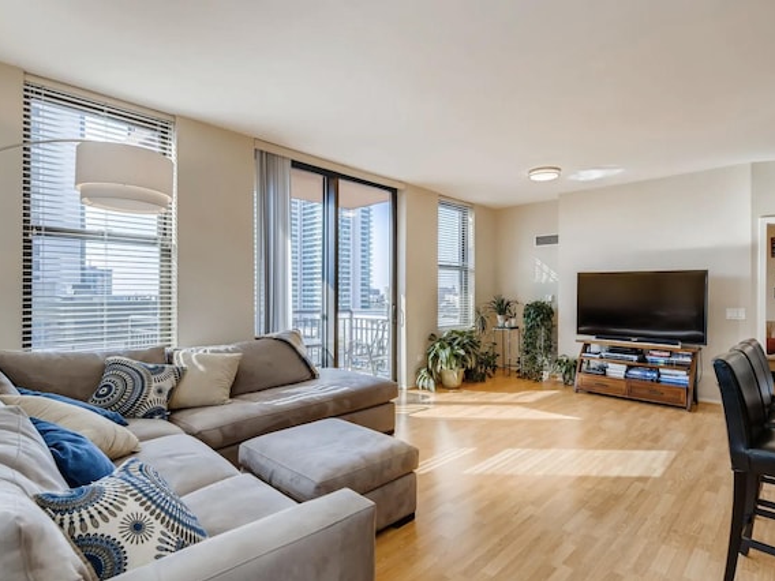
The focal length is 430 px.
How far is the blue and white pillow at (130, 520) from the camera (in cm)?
98.9
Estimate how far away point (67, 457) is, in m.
1.353
